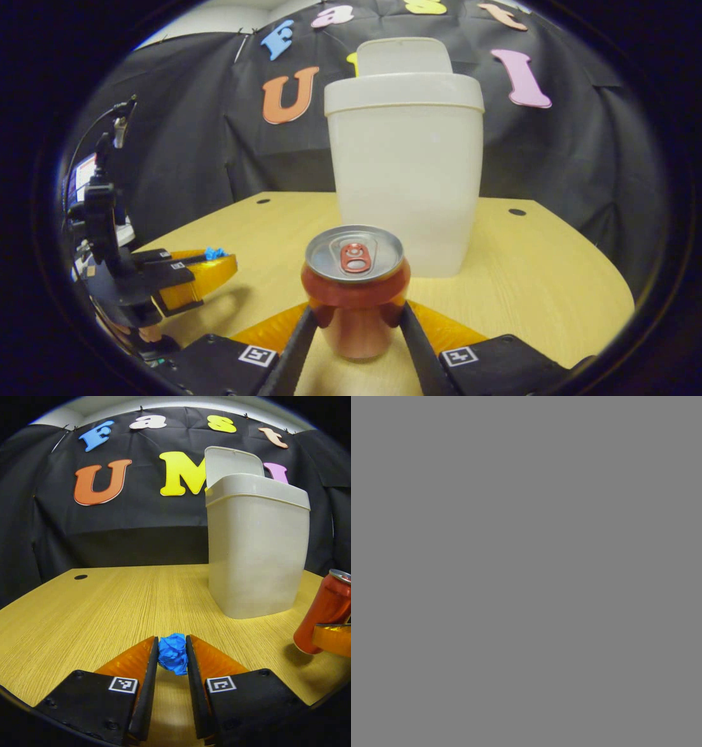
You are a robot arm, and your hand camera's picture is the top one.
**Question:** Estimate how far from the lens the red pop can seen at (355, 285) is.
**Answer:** 0.089 m

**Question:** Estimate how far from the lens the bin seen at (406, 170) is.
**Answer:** 0.225 m

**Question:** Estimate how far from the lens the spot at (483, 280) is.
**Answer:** 0.223 m

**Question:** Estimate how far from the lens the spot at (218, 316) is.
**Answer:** 0.184 m

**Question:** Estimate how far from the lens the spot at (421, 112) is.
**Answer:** 0.194 m

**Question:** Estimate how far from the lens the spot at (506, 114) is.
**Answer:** 0.456 m

